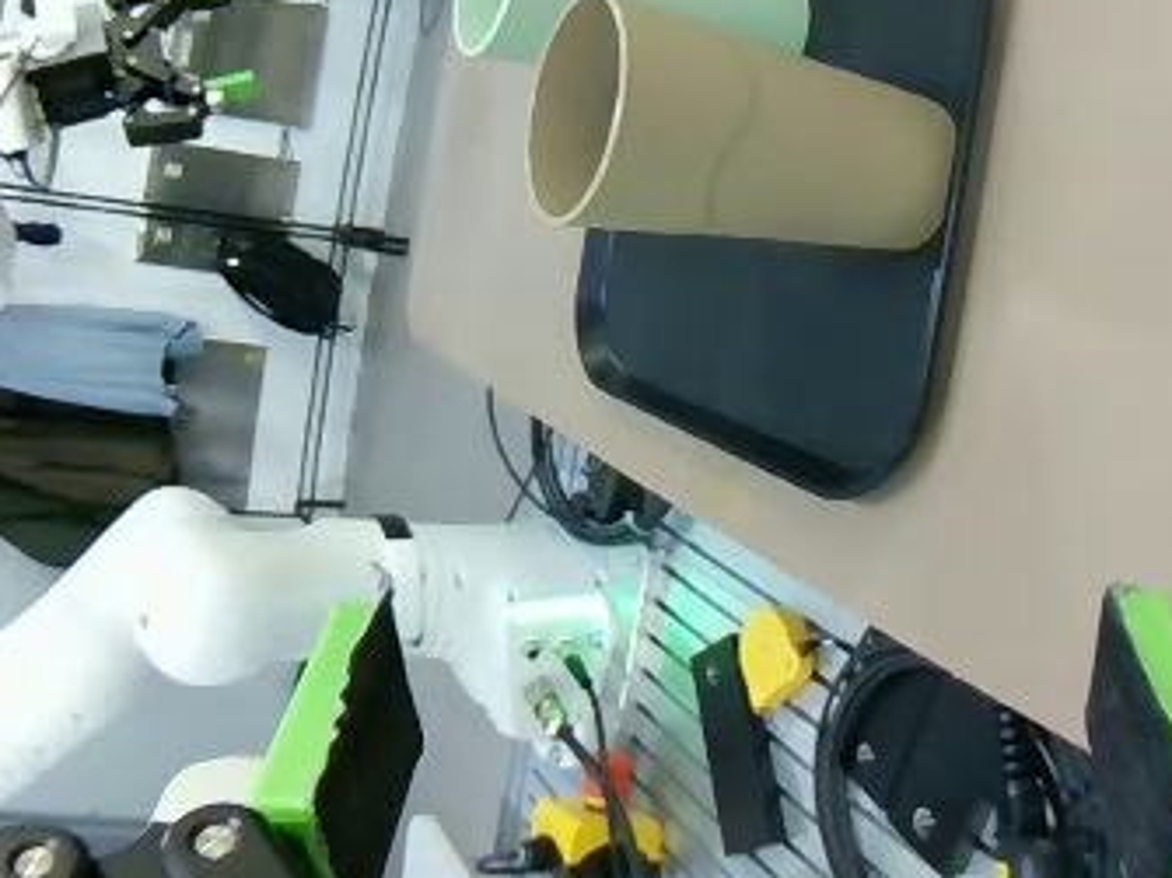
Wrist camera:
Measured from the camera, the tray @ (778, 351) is 60.5 centimeters away.
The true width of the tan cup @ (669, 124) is 7.1 centimeters.
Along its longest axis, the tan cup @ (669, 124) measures 16.8 centimeters.
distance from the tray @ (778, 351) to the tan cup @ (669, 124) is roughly 20.5 centimeters
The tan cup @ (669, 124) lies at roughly 42.5 centimeters from the camera.
